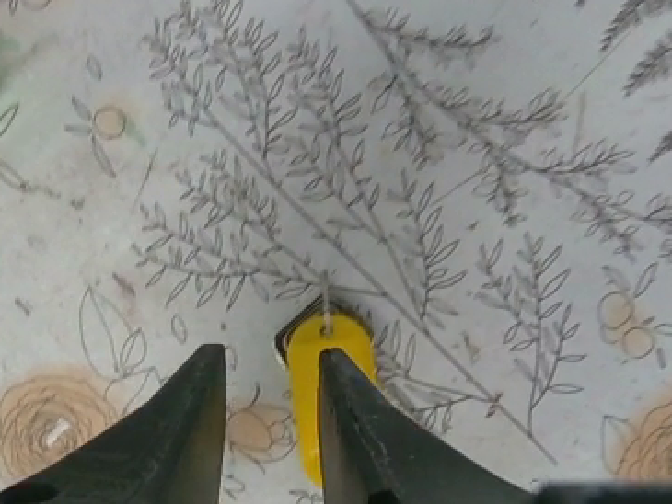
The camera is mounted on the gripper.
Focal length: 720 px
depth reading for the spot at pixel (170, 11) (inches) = 7.2
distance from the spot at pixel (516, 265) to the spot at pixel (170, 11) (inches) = 4.3
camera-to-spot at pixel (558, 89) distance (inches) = 7.4
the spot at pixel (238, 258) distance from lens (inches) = 7.4
